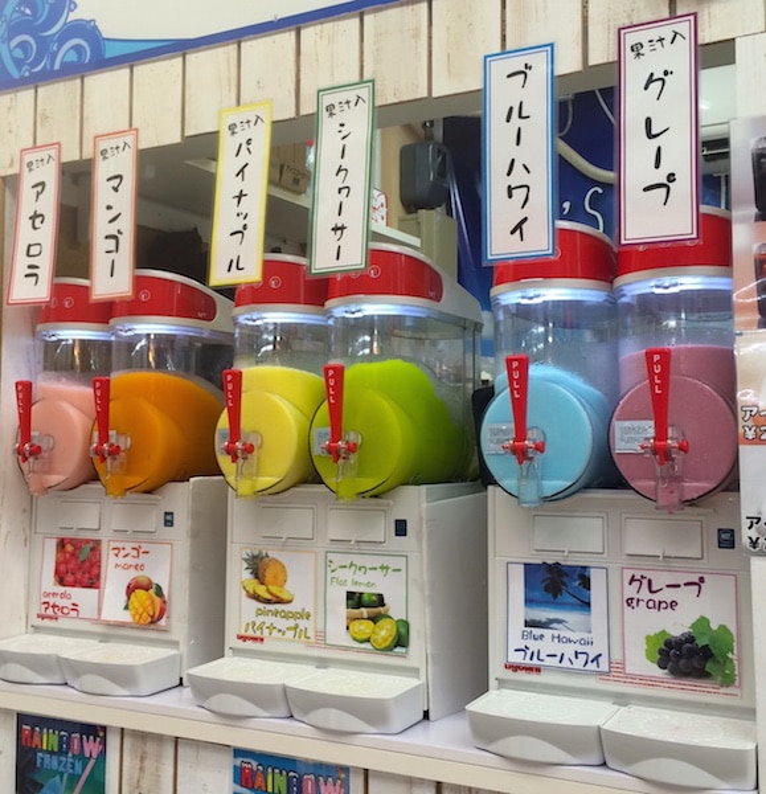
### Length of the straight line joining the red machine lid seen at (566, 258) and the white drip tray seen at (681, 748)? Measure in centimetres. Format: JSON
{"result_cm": 70.2}

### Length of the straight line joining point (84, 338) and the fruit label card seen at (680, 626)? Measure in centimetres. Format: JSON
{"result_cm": 119.8}

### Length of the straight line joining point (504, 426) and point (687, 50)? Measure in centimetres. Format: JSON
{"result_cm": 57.1}

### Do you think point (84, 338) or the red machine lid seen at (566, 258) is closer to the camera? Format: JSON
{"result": "red machine lid seen at (566, 258)"}

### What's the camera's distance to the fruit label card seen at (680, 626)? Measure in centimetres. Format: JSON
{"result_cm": 206.5}

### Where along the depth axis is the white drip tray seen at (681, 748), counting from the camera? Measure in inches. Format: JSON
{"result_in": 76.0}

